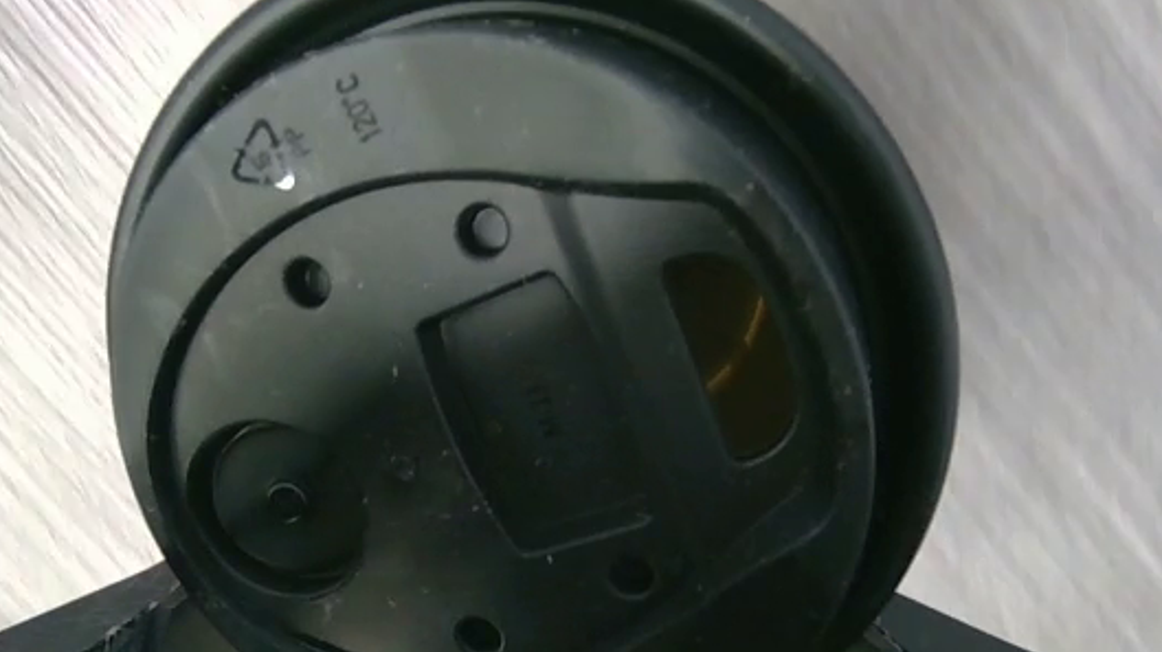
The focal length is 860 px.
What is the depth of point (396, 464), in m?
0.082
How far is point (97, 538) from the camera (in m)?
0.225
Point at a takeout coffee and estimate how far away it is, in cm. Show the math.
Position in the image: (521, 345)
Opposite edges: (110, 345), (954, 345)
Size in the image = 954 - 110 = 844 px
Actual size ~ 8.1 cm
Depth = focal length * actual size / size in the image = 860 * 8.1 / 844 = 8.3 cm
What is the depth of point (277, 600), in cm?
9.1
